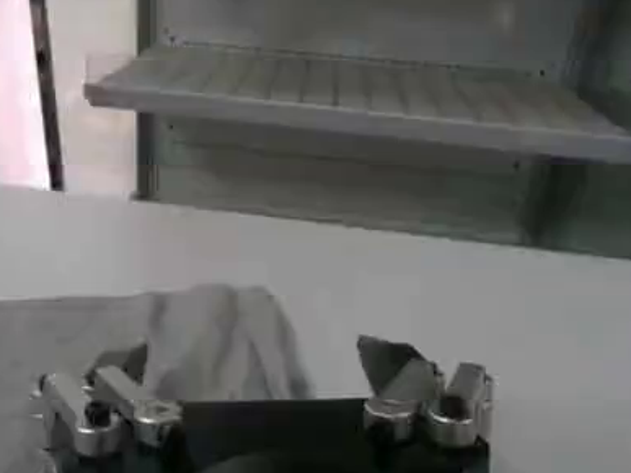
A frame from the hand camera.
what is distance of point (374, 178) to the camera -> ~1285 mm
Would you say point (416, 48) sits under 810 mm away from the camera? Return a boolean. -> false
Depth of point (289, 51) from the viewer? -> ~1192 mm
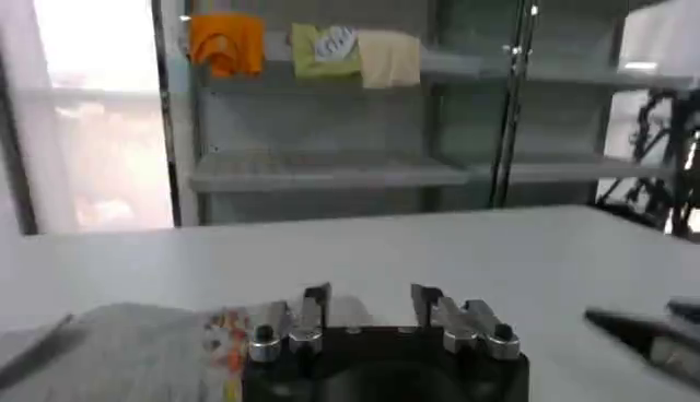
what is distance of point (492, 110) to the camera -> ~1154 mm
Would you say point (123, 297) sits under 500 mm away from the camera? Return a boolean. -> true
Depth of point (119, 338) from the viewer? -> ~271 mm
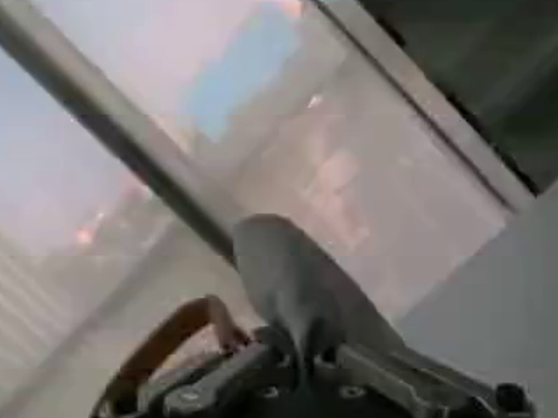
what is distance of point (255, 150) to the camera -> ~1774 mm
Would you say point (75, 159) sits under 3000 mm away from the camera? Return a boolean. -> true
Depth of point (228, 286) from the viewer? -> ~1916 mm
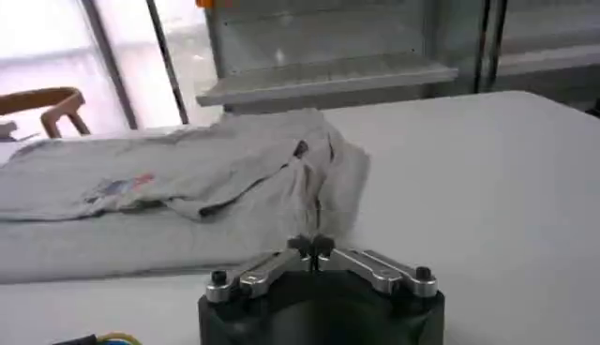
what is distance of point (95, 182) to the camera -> ~393 mm
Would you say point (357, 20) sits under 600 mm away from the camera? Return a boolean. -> false
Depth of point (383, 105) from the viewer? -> ~549 mm
